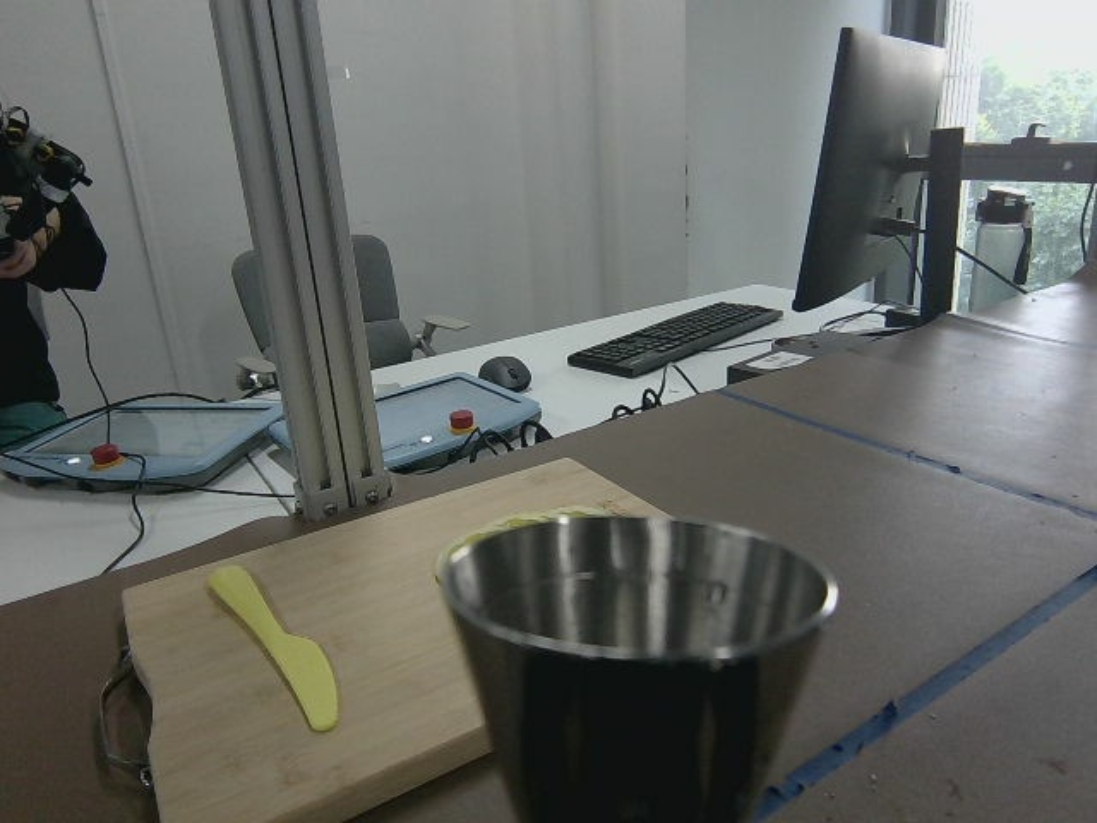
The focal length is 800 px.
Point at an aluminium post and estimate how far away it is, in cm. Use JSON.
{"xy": [300, 258], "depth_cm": 53.7}
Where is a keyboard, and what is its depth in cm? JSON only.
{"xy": [667, 338], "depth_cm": 134.6}
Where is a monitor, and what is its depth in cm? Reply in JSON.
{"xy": [873, 165], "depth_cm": 101.5}
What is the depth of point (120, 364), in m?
2.230
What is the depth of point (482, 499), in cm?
58.1
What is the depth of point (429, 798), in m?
0.345
